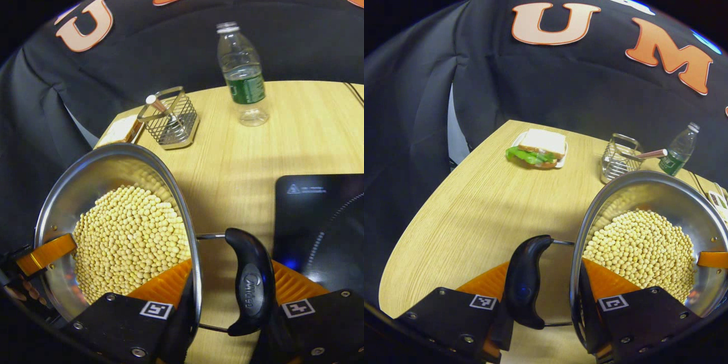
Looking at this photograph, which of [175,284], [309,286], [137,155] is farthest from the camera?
[137,155]

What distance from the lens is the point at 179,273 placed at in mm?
107

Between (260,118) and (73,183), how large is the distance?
0.327 m

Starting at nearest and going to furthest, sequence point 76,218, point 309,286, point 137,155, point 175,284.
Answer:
1. point 309,286
2. point 175,284
3. point 137,155
4. point 76,218

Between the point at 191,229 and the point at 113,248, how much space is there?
0.139 m

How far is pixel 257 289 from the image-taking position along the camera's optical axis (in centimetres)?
7.4

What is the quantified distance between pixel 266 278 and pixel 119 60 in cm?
66.8

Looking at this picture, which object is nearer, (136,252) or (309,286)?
(309,286)

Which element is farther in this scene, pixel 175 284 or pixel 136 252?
pixel 136 252

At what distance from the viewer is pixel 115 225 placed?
0.677ft

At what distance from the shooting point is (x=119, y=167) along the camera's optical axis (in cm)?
20.3

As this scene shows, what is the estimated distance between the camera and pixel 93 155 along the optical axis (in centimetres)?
20.4

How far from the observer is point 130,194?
0.726 feet

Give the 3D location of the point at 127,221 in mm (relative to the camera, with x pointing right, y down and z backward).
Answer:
(-66, 52, -202)

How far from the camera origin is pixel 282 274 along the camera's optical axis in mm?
85

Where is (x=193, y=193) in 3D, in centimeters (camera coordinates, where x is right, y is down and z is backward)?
(1.8, 2.1, -27.6)

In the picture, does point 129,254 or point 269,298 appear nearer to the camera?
point 269,298

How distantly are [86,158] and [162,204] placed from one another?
0.391 feet

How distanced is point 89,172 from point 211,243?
188 millimetres

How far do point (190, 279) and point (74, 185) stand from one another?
0.209 meters

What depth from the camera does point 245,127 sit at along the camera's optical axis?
0.999 ft

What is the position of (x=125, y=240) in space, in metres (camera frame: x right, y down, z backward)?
(-0.068, 0.074, -0.187)

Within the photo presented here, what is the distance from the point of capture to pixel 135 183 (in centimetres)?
21.5
